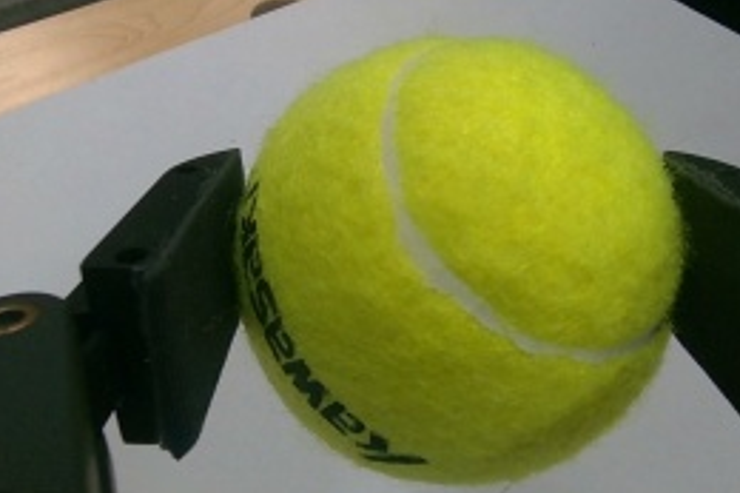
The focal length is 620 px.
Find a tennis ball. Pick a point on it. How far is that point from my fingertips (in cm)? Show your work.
Where the fingertips would meet: pixel (437, 221), depth ≈ 10.8 cm
Tennis ball: pixel (456, 255), depth ≈ 7.6 cm
Ahead = object depth − fingertip depth = 7.6 − 10.8 = -3.2 cm
Right of the fingertips ≈ 0.1 cm
Down from the fingertips ≈ 0.6 cm
Straight-line distance = √(ahead² + right² + down²) = √((-3.2)² + 0.1² + 0.6²) = 3.3 cm
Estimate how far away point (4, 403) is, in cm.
6.1
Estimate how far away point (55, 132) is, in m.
0.312
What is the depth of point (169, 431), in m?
0.083
